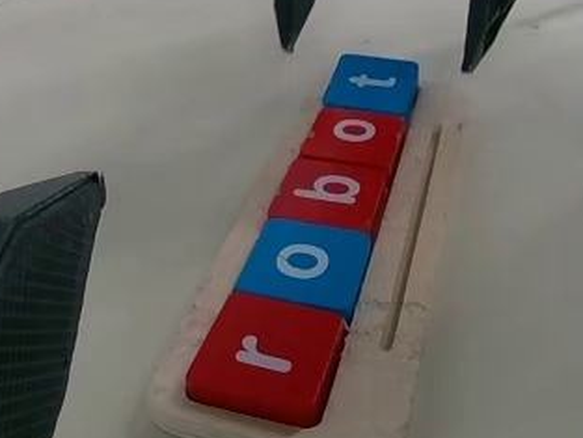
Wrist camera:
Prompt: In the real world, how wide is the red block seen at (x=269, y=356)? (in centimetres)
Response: Maybe 3.1 centimetres.

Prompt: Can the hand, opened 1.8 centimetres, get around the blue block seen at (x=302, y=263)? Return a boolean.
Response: False

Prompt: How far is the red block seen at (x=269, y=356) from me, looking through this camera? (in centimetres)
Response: Depth: 16.4 centimetres.

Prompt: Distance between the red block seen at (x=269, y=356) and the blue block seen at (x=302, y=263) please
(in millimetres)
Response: roughly 31 millimetres

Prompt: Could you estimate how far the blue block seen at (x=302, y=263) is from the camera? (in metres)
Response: Somewhere near 0.189 metres.

